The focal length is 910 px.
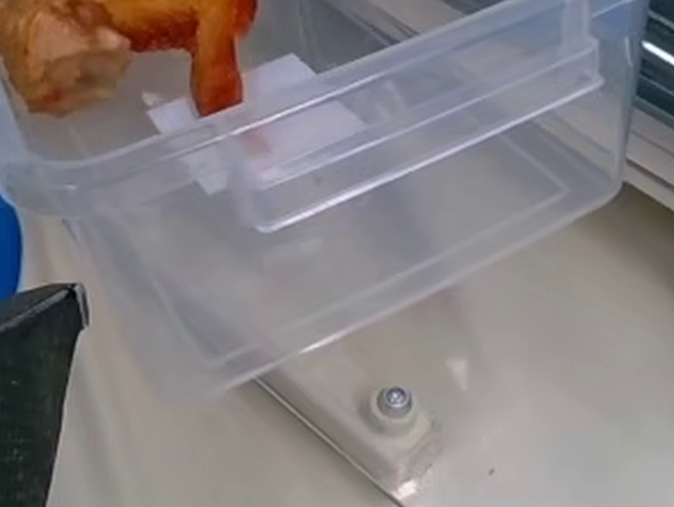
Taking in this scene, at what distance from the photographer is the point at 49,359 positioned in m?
0.091

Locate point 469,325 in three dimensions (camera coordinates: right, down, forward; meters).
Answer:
(0.040, 0.022, 0.274)

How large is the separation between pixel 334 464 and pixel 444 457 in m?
0.031

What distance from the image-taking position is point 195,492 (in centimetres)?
24.8

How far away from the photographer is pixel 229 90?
10.61 inches

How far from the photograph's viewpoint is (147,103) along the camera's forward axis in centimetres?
28.7

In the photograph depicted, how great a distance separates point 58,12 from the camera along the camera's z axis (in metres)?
0.264

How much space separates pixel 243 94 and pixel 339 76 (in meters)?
0.122

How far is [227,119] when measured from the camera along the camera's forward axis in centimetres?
16.4

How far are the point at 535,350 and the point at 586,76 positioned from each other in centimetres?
9.6

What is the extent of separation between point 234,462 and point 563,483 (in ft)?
0.299

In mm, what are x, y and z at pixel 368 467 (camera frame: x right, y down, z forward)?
(9, 57, 243)

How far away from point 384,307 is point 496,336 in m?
0.060

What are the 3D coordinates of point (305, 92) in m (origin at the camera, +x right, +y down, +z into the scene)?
(-0.006, -0.030, 0.166)

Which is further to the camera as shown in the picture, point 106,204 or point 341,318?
point 341,318

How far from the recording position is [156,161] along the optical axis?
161 millimetres

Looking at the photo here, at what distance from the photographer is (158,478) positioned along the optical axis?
25.1cm

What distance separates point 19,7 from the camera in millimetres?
266
